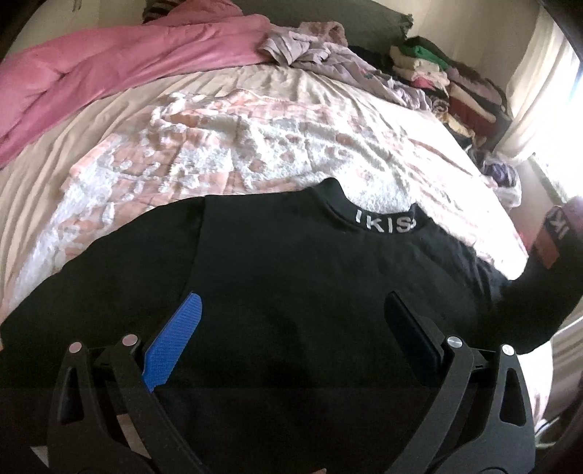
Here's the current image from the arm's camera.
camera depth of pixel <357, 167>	0.295 meters.
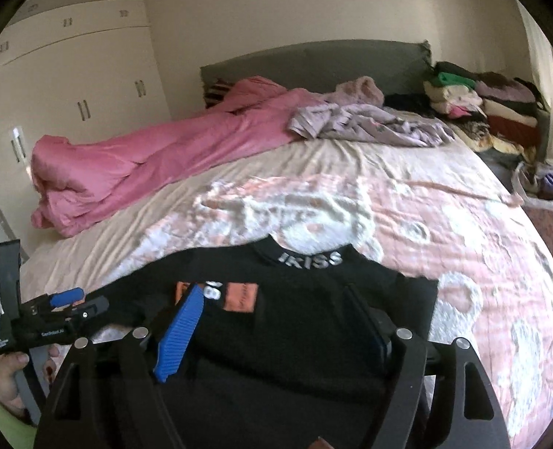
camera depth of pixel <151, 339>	0.066 meters.
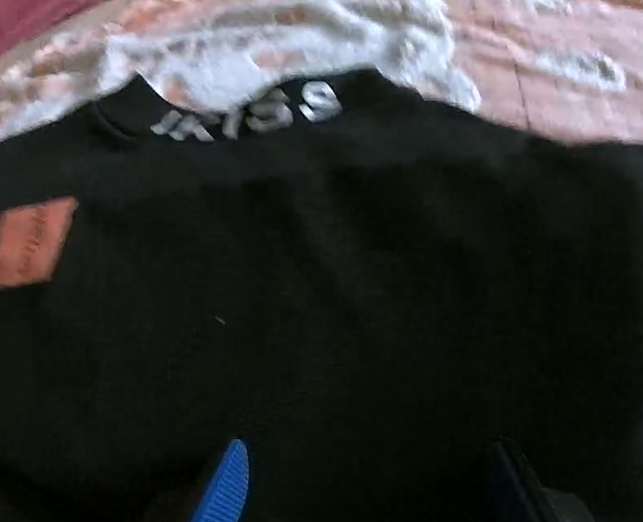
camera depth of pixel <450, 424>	0.116 meters.
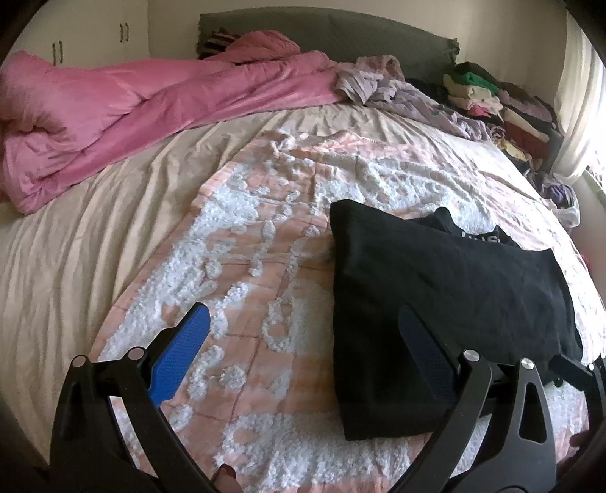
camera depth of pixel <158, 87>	0.475 meters.
